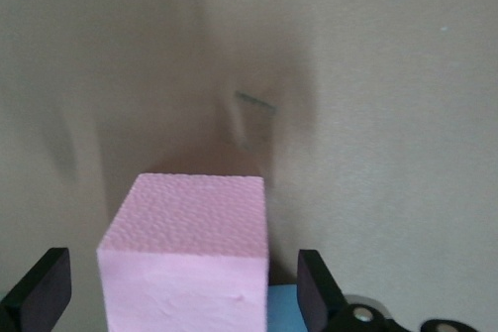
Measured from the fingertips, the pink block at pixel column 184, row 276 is 0.039 metres away.
